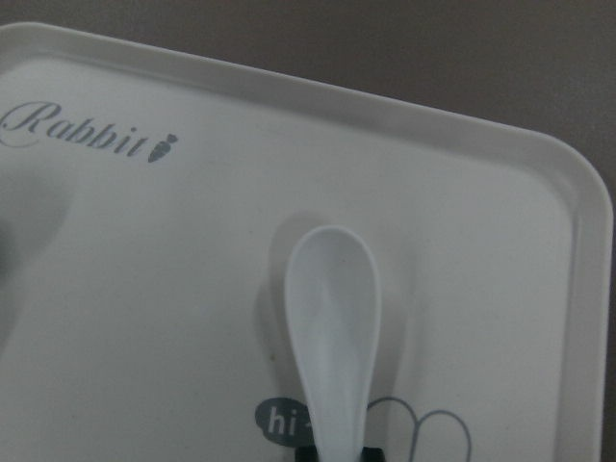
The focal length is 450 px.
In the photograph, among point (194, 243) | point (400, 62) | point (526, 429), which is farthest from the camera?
point (400, 62)

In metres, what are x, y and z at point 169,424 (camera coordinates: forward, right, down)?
(0.166, -0.051, 0.071)

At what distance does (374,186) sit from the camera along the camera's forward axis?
0.20 m

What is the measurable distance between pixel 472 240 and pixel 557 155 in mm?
53

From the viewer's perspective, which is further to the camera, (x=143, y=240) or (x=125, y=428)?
(x=143, y=240)

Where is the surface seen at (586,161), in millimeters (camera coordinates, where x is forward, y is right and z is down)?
(188, 117, -30)

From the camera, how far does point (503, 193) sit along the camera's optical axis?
0.643 feet

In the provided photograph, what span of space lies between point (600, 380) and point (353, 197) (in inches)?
4.56

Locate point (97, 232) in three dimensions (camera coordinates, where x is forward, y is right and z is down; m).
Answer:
(0.193, -0.091, -0.001)

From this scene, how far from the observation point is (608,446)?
0.16m

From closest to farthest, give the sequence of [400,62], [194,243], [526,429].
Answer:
[526,429] → [194,243] → [400,62]

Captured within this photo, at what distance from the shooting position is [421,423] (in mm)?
165

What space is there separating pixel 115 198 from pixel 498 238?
0.546 ft

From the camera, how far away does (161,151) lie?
0.677 feet

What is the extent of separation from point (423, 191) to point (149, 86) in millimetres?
140

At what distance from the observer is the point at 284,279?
18.4 cm

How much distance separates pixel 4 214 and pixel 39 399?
83 millimetres

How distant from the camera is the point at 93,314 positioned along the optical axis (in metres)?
0.18

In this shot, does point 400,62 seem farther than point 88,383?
Yes

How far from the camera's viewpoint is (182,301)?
0.18 meters

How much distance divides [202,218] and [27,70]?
0.12m

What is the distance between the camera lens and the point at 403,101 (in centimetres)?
20.2
